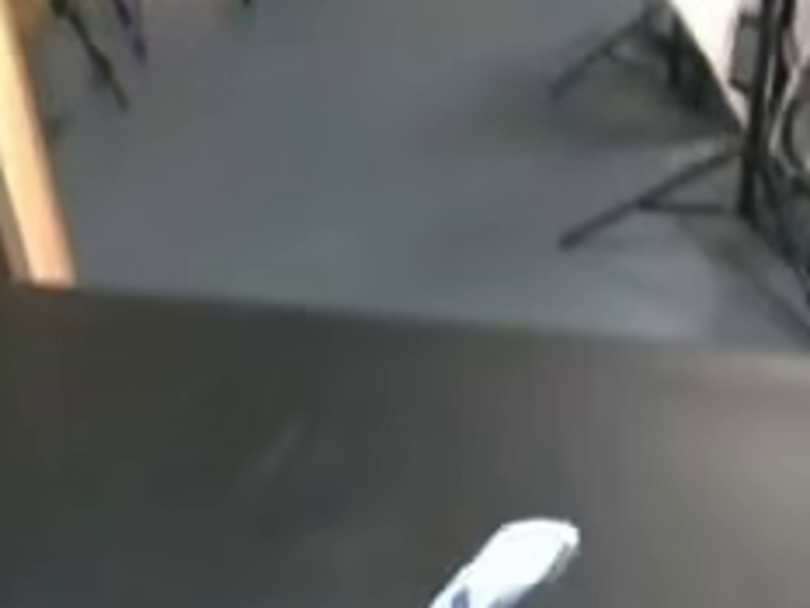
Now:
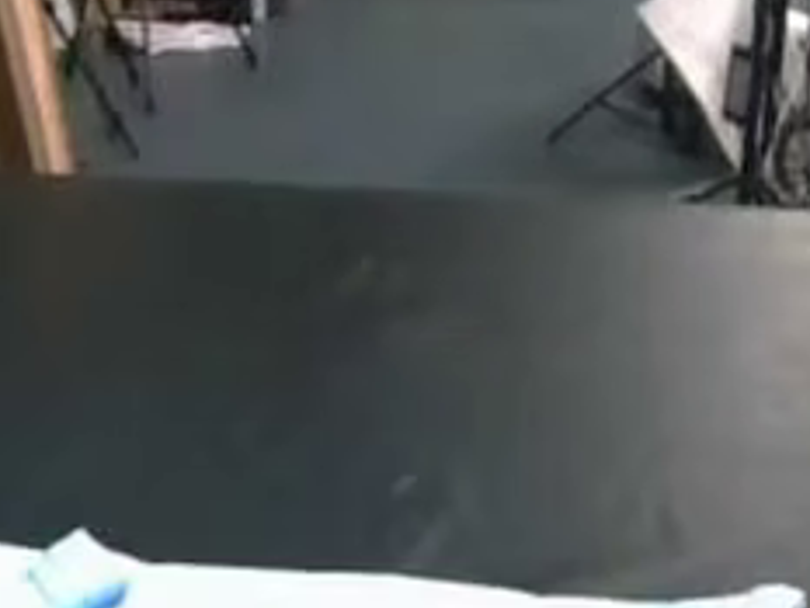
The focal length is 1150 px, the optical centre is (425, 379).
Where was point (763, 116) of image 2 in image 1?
[771, 83]
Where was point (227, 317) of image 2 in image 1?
[126, 514]
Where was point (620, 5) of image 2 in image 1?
out of view
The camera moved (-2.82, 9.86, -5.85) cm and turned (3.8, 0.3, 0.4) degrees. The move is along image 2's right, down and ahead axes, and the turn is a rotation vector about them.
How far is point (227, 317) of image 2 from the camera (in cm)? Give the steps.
Same point in image 1: (126, 514)
Lens distortion: small
Without the rotation = (126, 514) rotated by (-3.8, -0.3, -0.4) degrees = (118, 594)
Parallax in y = 594 − 317 = 277 px
Pixels from centre = 594 − 379 = 215 px
Depth = (focal length × move down − pixels from centre × move ahead) ÷ parallax = (1150 × 9.86 − 215 × (-5.85)) ÷ 277 = (11339 − (-1257.75)) ÷ 277 = 12596.75 ÷ 277 = 45.5 cm
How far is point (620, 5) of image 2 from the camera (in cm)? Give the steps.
Same point in image 1: out of view, so can't triangulate
Estimated depth ≈ 499.7 cm
